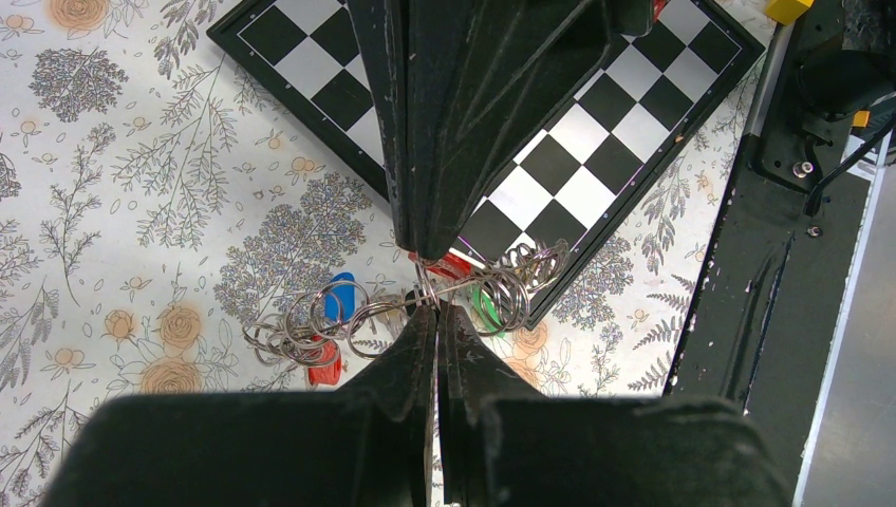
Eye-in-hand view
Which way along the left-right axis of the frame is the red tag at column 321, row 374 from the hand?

Left.

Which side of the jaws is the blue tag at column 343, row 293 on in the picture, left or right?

Left.

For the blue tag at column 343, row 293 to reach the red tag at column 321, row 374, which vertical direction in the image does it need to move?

Down.

